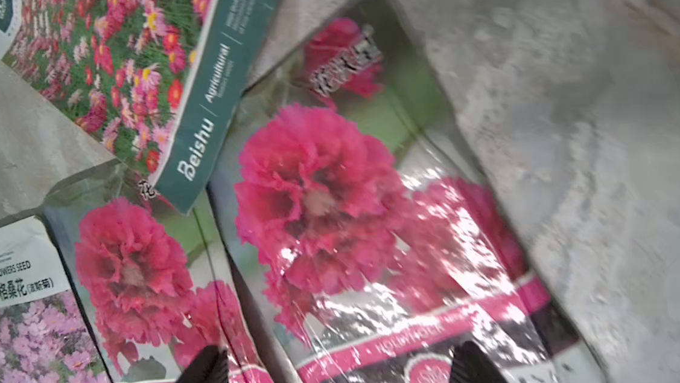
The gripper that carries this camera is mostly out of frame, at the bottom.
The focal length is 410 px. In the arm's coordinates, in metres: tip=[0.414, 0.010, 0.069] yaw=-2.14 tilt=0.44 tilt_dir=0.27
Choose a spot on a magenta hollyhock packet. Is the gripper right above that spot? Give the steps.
Magenta hollyhock packet: pixel (373, 246)
Spot straight below the gripper: (387, 248)
Error right in the picture ~ -0.005 m
Error up in the picture ~ -0.001 m
Picture right, in the arm's axes = (cos(yaw), sin(yaw)) = (cos(-2.14), sin(-2.14)) = (-0.539, -0.842)
Picture up, in the arm's axes = (-sin(yaw), cos(yaw)) = (0.842, -0.539)
Move = error right * picture right + error up * picture up = -0.005 * (-0.539, -0.842) + (-0.001) * (0.842, -0.539) = (0.002, 0.005) m
Target = tip + move = (0.414, 0.010) + (0.002, 0.005) = (0.416, 0.015) m
Distance to move = sqrt(0.002**2 + 0.005**2) = 0.005 m
Lined up (within 0.02 m)? 0.005 < 0.02, so yes
